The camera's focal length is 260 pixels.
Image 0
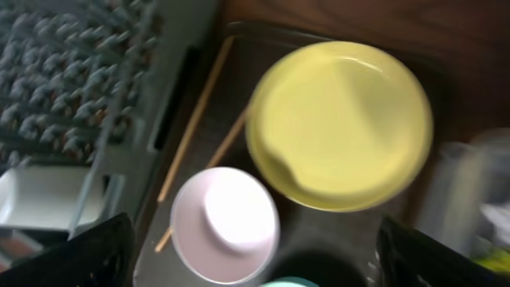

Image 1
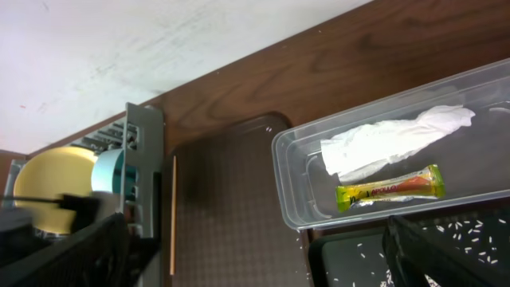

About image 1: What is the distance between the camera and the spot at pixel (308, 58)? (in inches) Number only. 19.5
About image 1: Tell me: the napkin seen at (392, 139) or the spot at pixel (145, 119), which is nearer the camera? napkin seen at (392, 139)
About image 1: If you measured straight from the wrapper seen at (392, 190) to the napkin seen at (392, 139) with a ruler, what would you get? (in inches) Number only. 2.7
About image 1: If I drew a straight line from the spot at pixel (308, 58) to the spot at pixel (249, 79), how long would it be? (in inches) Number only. 5.0
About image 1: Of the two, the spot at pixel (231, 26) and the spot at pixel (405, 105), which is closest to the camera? spot at pixel (405, 105)
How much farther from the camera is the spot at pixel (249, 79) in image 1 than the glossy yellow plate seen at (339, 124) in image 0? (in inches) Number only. 9.8
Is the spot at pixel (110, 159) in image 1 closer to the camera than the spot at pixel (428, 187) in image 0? No
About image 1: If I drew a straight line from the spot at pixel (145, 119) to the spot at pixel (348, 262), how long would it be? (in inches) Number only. 19.5
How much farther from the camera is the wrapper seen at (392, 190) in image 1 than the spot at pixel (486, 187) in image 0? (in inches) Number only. 4.0
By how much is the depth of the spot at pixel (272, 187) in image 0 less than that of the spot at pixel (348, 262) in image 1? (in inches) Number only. 2.3
